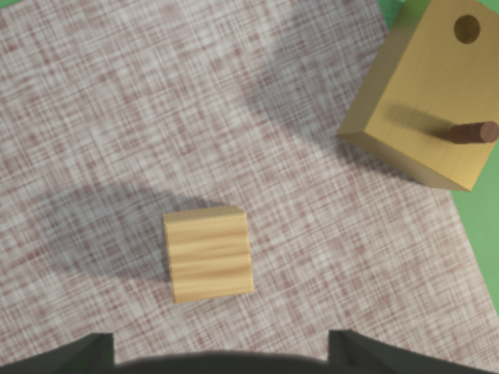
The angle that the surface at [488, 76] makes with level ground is 0°.
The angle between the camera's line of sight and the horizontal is 78°.
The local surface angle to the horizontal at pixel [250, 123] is 0°.
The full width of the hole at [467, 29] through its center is 1.3 cm.
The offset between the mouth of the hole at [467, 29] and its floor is 0.8 cm.
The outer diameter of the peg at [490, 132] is 0.9 cm.
